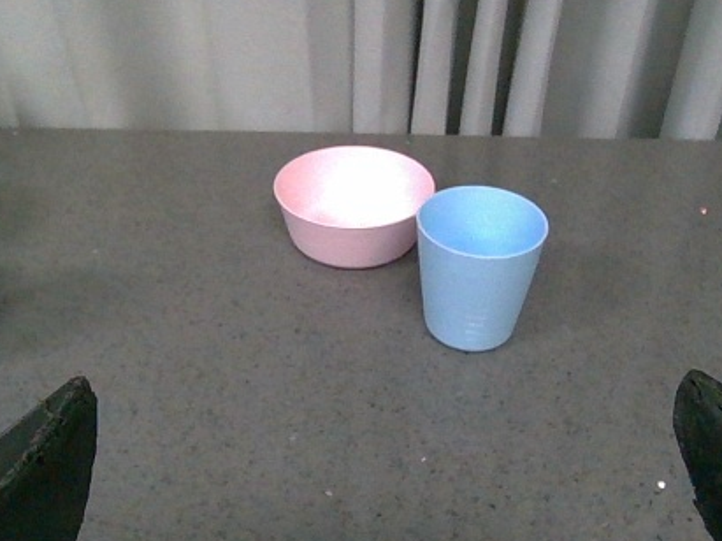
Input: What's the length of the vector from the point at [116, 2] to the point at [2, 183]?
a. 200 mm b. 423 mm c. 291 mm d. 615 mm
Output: a.
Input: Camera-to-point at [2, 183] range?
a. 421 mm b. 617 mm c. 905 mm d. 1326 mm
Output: b.
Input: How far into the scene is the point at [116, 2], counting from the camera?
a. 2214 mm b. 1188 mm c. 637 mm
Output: c.
